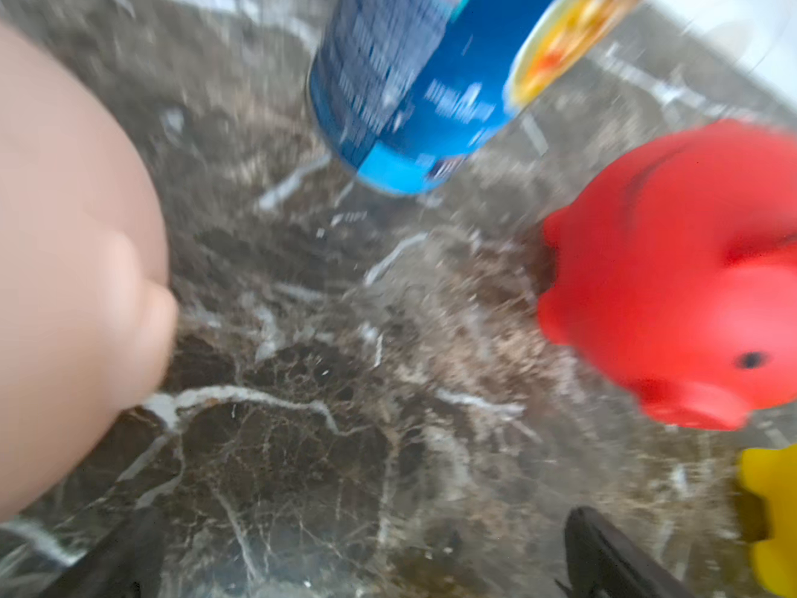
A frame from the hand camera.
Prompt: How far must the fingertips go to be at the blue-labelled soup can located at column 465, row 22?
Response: ~5.0 in.

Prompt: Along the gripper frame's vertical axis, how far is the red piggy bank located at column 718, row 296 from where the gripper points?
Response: 1.1 in up.

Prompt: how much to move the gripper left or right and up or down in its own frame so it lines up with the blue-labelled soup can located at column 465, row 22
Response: 1.1 in to the right; 4.0 in up.

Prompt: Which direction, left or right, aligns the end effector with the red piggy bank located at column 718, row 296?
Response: Right.

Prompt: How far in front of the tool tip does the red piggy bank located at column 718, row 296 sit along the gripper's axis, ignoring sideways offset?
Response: ~2.3 in.

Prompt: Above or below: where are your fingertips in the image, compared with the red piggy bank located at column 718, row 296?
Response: Below.

